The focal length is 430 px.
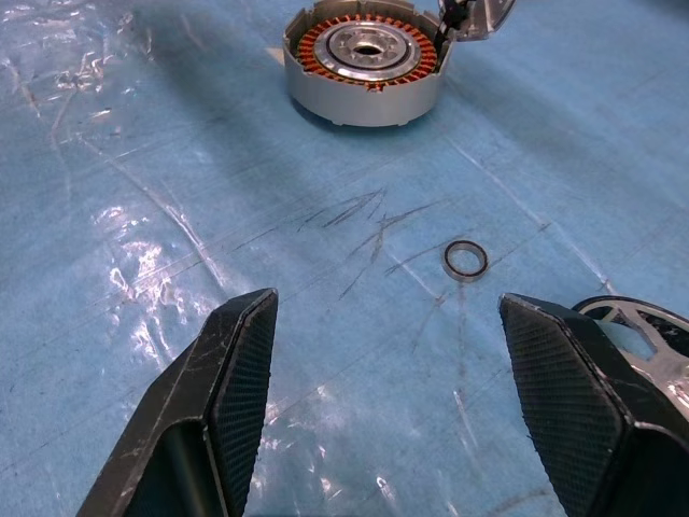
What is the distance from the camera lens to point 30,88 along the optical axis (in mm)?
248

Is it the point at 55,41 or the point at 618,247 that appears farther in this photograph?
the point at 55,41

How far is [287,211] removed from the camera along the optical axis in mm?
202

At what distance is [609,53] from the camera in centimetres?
29.3

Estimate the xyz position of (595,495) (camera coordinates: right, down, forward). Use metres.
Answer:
(0.041, 0.037, 0.067)

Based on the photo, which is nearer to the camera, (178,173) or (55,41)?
(178,173)

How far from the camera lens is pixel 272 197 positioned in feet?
0.677

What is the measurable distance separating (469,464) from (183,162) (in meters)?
0.188

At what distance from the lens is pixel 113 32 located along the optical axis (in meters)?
0.285

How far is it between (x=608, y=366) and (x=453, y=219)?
0.140 metres

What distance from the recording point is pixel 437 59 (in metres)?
0.234

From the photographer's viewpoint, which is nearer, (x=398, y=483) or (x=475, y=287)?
(x=398, y=483)

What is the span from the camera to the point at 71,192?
0.202 m

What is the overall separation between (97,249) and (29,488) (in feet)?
0.304

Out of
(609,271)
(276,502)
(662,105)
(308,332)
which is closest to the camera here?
(276,502)

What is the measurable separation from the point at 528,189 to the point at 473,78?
0.316ft

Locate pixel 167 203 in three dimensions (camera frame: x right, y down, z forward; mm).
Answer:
(-82, -28, 201)

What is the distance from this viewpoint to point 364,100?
8.50 inches

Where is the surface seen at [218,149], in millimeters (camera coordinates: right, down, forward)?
(-64, -60, 224)

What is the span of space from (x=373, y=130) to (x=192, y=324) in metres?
0.144

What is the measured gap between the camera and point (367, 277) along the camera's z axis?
183 mm

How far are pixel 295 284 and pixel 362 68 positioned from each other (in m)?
0.125

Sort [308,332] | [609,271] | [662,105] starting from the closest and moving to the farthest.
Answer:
1. [308,332]
2. [609,271]
3. [662,105]
